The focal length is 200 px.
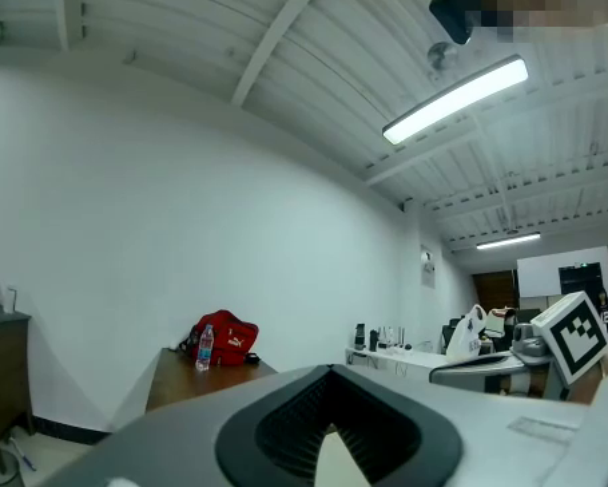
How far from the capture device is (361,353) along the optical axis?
1.53 metres

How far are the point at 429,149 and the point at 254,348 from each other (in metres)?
2.35

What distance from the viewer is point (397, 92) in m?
1.44

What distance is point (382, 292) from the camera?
7.085 feet

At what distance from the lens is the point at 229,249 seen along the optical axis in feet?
4.41

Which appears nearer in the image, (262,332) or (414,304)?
(262,332)

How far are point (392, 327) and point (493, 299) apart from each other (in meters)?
4.20

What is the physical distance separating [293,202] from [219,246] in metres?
0.72

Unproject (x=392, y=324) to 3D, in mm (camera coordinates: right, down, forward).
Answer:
(1056, 959, 2151)

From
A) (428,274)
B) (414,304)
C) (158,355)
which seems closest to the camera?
(158,355)

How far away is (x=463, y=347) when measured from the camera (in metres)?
1.05

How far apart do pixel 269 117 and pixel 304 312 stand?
1.88 meters

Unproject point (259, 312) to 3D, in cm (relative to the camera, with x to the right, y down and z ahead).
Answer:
(-31.6, 47.7, 135.4)

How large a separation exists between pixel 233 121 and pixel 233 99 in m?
0.22

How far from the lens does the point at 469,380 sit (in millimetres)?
136

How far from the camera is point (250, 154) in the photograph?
1599mm

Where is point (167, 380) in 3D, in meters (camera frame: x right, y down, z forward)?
(-0.536, 0.500, 0.593)

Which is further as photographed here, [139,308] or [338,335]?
[338,335]

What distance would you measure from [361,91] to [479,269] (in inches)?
199.67

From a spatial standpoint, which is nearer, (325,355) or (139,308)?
(139,308)

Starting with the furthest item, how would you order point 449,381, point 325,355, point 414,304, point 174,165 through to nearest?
1. point 414,304
2. point 325,355
3. point 174,165
4. point 449,381

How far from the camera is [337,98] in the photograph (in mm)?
1620

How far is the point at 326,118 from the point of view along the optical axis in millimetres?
1843
